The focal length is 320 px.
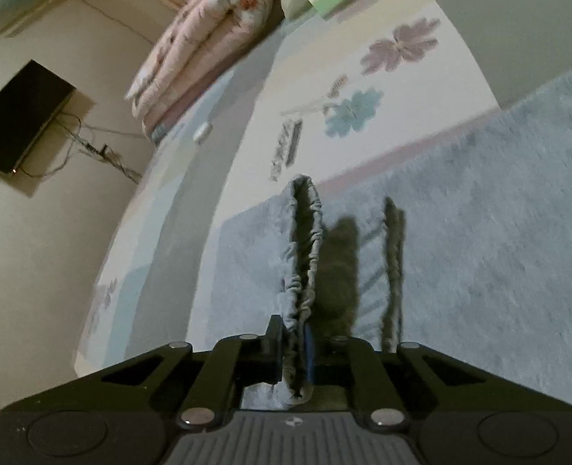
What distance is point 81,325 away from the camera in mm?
1387

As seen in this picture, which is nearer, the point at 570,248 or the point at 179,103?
the point at 570,248

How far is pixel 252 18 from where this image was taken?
0.775m

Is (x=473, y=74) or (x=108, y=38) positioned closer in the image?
(x=473, y=74)

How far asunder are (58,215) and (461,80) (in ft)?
6.085

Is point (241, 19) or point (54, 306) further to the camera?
point (54, 306)

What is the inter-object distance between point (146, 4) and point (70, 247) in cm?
211.9

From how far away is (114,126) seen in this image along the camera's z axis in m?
1.800

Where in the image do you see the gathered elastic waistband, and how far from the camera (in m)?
[304, 250], 0.161 m

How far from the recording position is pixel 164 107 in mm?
1214

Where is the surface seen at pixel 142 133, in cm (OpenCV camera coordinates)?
(-96.8, -67.3, 193.8)

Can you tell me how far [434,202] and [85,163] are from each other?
1.975 m

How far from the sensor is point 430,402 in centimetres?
6.0

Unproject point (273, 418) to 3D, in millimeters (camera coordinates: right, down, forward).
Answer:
(-3, 37, 57)

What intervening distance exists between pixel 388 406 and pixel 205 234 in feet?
1.263

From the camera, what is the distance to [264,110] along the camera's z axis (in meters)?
0.495

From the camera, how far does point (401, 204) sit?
195 millimetres

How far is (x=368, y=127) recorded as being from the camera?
0.912ft
